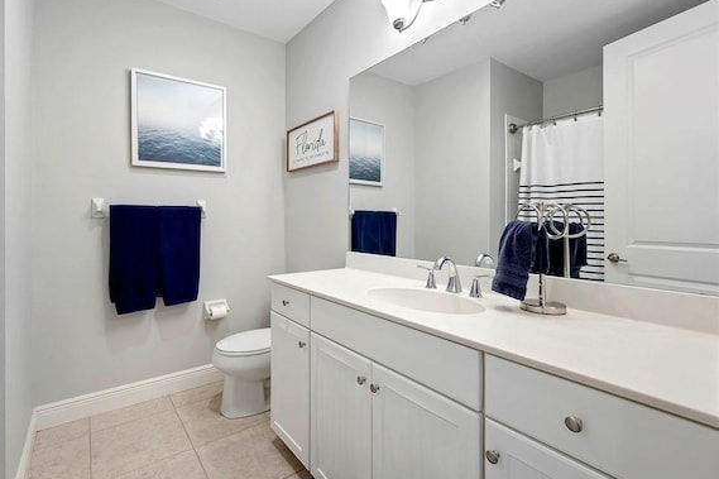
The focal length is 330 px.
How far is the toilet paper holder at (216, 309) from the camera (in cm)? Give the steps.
Edge pixels: (203, 309), (229, 309)
Physical size: about 17.5 cm
Apparent size = 229 - 203 = 26 px
Depth = focal length * physical size / apparent size = 330 * 17.5 / 26 = 222.1 cm
